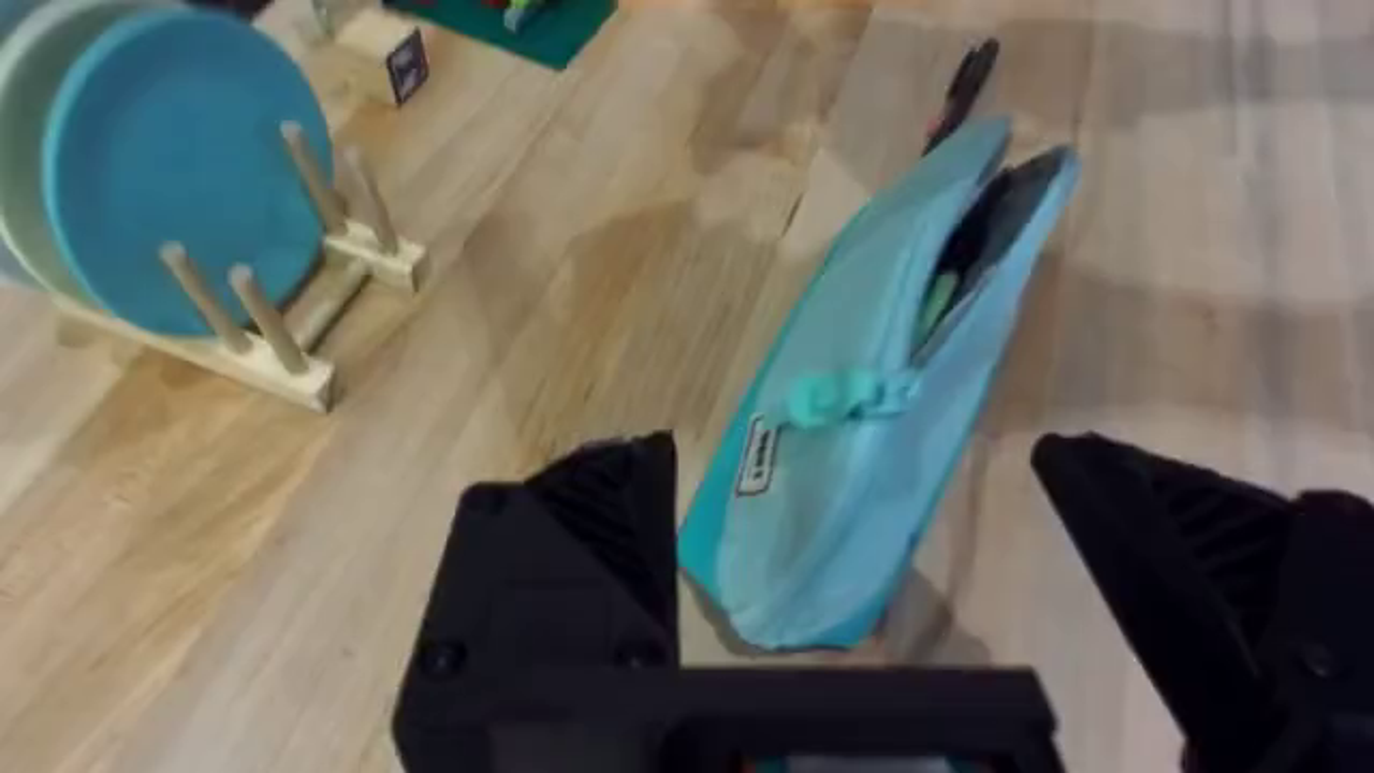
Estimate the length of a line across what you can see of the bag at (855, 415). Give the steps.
Physical size ~ 21.0 cm
Edge pixels: (749, 641), (995, 121)
Size in the image = sqrt((995 - 749)**2 + (641 - 121)**2) = 575 px
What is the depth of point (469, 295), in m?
0.350
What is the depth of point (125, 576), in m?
0.277
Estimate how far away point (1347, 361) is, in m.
0.378
